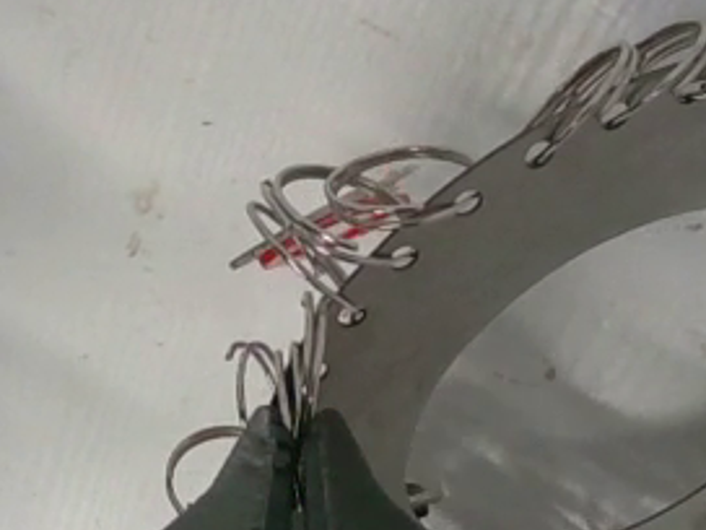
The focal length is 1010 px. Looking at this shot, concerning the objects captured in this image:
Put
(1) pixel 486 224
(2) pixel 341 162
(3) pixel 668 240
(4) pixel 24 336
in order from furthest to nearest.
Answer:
(4) pixel 24 336 → (2) pixel 341 162 → (3) pixel 668 240 → (1) pixel 486 224

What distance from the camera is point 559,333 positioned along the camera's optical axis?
24.1cm

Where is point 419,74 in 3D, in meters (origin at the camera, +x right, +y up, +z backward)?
(0.015, 0.044, -0.240)

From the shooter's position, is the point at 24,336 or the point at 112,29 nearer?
the point at 112,29

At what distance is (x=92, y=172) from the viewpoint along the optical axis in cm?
27.3

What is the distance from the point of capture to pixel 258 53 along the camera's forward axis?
251mm

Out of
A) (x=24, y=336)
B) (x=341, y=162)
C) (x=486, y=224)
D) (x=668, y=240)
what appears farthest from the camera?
(x=24, y=336)

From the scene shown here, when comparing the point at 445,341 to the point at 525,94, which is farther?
the point at 525,94

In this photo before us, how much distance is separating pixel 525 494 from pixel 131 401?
11.3 cm

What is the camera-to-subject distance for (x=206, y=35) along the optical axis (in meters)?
0.26

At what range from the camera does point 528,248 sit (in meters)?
0.14

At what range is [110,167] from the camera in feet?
0.89

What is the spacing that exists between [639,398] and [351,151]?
0.09m

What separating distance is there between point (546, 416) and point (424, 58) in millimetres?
90

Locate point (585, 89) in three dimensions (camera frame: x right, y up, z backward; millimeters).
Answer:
(31, 23, -137)

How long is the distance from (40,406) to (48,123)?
0.274ft

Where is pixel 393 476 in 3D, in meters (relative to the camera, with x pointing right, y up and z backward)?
(0.006, -0.034, -0.161)

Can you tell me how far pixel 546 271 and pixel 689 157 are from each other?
25mm

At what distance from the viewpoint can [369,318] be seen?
0.14m

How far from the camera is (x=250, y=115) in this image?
25.5 centimetres

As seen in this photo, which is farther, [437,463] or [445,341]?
[437,463]

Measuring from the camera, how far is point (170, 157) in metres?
0.27

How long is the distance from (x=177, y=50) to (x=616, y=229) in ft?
0.48
